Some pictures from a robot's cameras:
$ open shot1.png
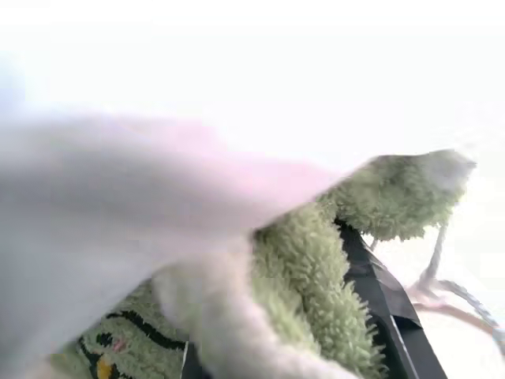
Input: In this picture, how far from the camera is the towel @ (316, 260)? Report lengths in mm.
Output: 59
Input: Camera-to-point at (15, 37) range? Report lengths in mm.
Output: 47
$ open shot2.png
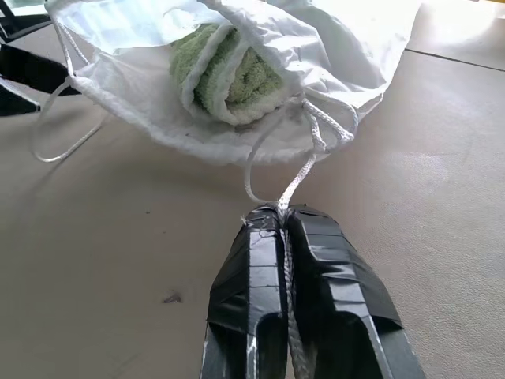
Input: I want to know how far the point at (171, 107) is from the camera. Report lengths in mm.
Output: 181
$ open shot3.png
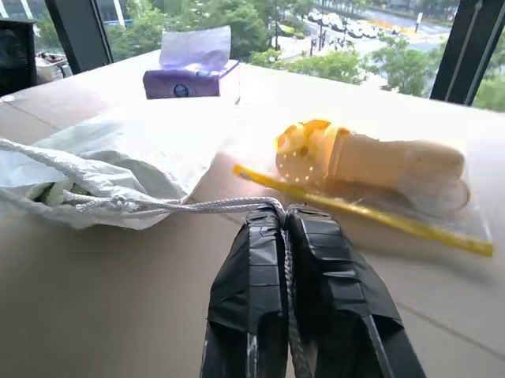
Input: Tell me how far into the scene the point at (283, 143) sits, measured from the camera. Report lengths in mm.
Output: 299
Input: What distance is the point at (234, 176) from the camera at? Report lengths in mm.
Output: 341
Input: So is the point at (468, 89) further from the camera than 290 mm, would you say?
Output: Yes.
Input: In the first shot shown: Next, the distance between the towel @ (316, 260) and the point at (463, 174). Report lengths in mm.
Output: 42
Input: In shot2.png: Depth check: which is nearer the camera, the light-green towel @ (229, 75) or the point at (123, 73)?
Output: light-green towel @ (229, 75)
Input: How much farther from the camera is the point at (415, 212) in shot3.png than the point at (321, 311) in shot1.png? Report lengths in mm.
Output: 212
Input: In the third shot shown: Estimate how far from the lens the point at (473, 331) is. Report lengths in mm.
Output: 187
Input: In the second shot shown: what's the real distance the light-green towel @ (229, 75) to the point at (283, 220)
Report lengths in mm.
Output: 89
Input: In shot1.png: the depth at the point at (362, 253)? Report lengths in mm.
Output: 71
